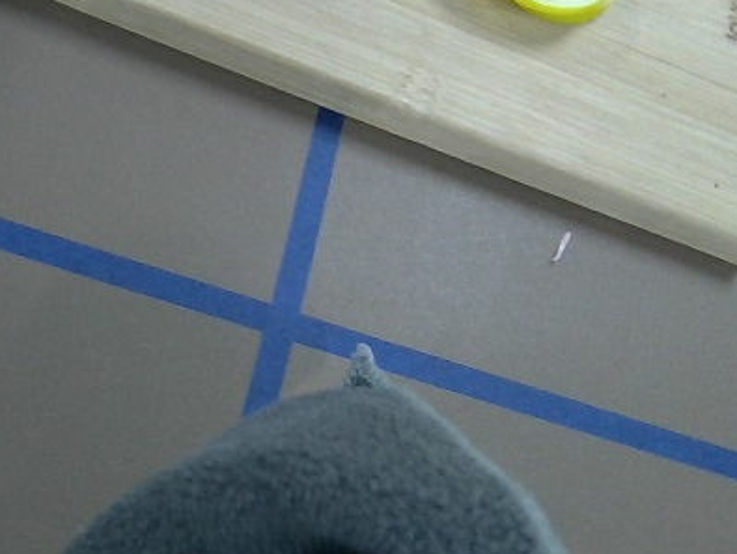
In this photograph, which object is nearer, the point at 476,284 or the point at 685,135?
the point at 476,284

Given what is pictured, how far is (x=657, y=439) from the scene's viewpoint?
1.014ft

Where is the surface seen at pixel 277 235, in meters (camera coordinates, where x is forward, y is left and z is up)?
(0.290, 0.031, 0.014)

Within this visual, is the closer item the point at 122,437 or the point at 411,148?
the point at 122,437

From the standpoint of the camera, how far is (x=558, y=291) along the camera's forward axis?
31.7 centimetres

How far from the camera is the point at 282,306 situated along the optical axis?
282 millimetres

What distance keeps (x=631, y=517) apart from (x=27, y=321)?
0.680ft

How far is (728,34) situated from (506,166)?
11.8cm

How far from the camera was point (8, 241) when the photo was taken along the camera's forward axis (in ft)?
0.858

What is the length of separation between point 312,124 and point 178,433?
121mm

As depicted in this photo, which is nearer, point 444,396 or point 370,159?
point 444,396

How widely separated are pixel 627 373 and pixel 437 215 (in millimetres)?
87

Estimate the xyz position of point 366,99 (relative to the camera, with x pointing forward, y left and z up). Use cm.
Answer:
(30.5, 0.1, 6.2)

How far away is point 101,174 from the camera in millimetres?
279

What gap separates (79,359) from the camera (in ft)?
0.841

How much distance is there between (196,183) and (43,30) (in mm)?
75

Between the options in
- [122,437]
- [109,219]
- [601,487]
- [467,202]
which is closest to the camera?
[122,437]

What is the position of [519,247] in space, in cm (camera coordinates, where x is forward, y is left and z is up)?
(31.8, -5.4, 1.1)

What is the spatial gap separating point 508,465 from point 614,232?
0.334 feet

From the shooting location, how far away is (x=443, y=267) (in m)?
0.306

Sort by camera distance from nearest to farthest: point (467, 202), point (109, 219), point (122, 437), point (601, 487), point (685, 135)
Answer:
point (122, 437), point (109, 219), point (601, 487), point (467, 202), point (685, 135)

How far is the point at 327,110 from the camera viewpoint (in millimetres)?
314

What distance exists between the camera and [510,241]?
318 mm
